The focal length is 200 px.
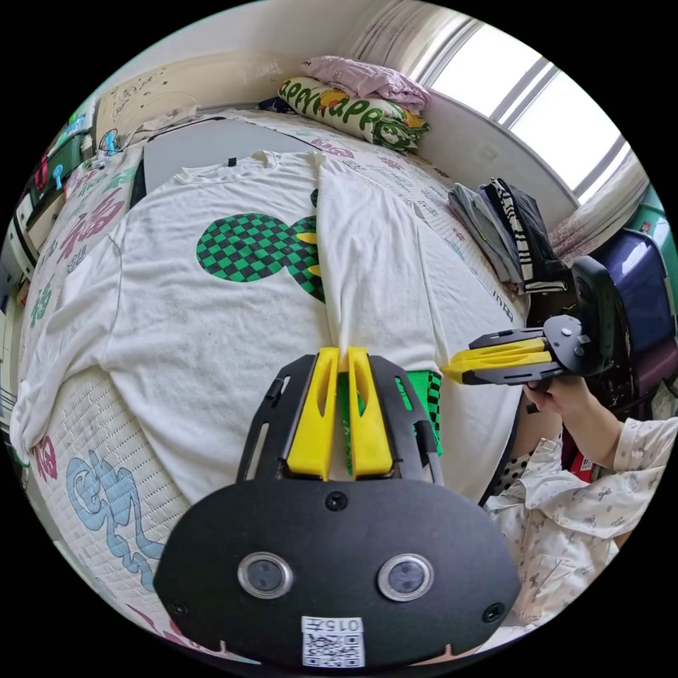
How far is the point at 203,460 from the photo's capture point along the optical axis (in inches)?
5.71

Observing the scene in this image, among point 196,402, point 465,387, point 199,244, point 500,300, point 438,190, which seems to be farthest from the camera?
point 438,190

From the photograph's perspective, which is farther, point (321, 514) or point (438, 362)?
point (438, 362)

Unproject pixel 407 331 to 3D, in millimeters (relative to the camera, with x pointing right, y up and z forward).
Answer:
(91, 20, 261)

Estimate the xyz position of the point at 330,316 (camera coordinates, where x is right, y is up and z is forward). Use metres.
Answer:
(-0.012, 0.034, 0.227)

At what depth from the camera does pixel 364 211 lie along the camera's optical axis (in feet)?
1.13

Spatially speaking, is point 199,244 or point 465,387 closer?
point 199,244

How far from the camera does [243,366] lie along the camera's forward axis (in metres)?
0.19

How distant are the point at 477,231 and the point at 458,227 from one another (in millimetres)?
81

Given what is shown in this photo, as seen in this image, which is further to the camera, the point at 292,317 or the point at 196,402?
the point at 292,317

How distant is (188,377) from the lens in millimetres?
165

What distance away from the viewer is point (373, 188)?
40.8cm

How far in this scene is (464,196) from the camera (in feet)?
1.86

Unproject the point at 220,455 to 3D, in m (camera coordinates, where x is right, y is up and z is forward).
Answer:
(-0.115, -0.105, 0.152)

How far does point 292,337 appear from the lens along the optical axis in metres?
0.21

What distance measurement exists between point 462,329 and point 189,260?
17.51 inches

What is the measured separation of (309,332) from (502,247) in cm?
76.7

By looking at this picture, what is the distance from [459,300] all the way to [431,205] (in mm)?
488

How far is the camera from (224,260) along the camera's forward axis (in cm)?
22.0

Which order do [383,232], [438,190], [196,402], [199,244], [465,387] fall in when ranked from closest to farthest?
1. [196,402]
2. [199,244]
3. [465,387]
4. [383,232]
5. [438,190]

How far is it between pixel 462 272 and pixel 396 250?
0.20 meters

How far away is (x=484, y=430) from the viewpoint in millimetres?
259

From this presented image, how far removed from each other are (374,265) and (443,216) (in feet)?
1.77
